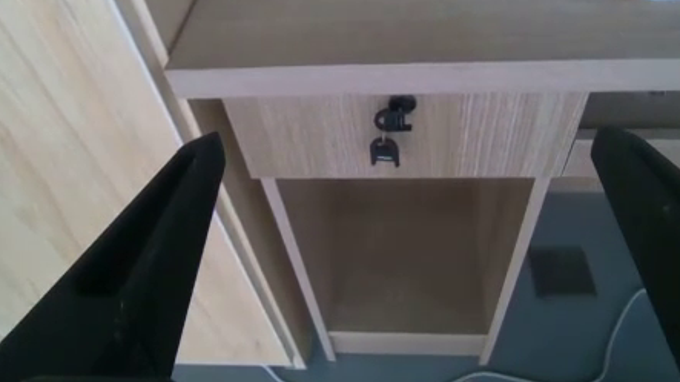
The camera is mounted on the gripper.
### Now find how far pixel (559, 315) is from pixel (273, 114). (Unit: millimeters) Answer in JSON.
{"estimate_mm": 776}

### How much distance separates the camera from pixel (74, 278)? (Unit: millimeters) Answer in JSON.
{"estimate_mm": 89}

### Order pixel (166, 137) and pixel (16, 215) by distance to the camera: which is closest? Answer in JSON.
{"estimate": "pixel (166, 137)"}

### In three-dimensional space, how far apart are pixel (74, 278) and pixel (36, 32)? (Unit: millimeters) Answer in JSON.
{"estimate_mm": 337}

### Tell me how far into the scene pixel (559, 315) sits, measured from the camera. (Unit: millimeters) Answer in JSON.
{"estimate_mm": 944}

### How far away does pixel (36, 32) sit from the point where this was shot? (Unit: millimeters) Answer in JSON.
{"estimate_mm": 352}

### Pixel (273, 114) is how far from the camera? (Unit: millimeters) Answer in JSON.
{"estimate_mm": 410}

